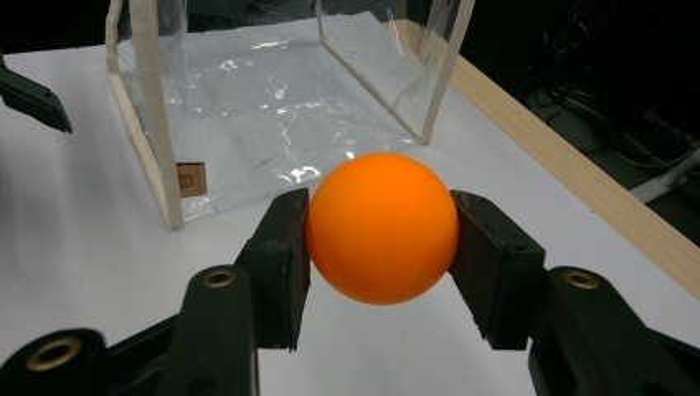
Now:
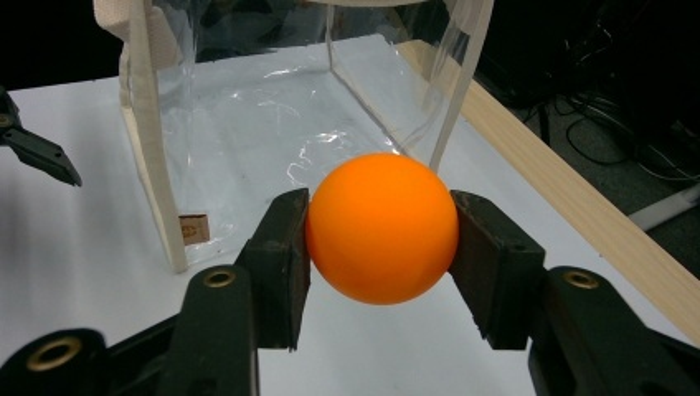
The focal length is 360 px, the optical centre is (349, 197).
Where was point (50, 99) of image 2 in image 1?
[31, 65]
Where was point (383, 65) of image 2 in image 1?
[373, 39]
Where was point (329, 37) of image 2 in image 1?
[319, 8]
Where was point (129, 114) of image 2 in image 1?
[116, 80]
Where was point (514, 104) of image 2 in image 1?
hidden
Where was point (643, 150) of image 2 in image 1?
[619, 140]
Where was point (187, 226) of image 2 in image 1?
[184, 176]
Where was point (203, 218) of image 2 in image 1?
[201, 167]
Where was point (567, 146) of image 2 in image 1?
hidden
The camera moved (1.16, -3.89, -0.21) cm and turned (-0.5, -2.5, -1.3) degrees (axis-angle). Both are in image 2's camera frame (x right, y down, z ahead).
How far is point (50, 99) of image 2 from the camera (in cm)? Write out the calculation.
In image 1: (31, 65)
Lens distortion: small
With the camera's turn undone = (31, 65) rotated by (0.5, 2.5, 1.3) degrees = (60, 59)
Disparity in y = 59 - 99 = -40 px
Pixels from centre = 59 - 197 = -138 px
Depth = (focal length × move down - pixels from centre × move ahead) / disparity = (360 × (-3.89) - (-138) × (-0.21)) / (-40) = (-1400.4 - 28.98) / (-40) = -1429.38 / (-40) = 35.7 cm
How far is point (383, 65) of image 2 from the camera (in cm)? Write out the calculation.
In image 1: (373, 39)
Lens distortion: small
With the camera's turn undone = (373, 39) rotated by (0.5, 2.5, 1.3) degrees = (393, 35)
Disparity in y = 35 - 65 = -30 px
Pixels from centre = 35 - 197 = -162 px
Depth = (focal length × move down - pixels from centre × move ahead) / disparity = (360 × (-3.89) - (-162) × (-0.21)) / (-30) = (-1400.4 - 34.02) / (-30) = -1434.42 / (-30) = 47.8 cm
